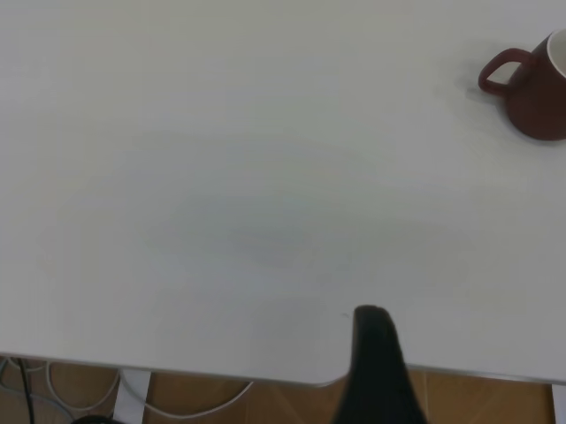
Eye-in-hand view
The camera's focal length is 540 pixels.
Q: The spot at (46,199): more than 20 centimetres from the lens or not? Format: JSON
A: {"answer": true}
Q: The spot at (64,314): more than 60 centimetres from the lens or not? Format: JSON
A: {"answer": false}
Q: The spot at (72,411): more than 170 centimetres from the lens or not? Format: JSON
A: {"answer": false}
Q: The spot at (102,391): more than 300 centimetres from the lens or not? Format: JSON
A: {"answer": false}
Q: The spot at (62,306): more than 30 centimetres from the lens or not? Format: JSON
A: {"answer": true}
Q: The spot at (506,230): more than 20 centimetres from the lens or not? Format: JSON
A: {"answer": true}
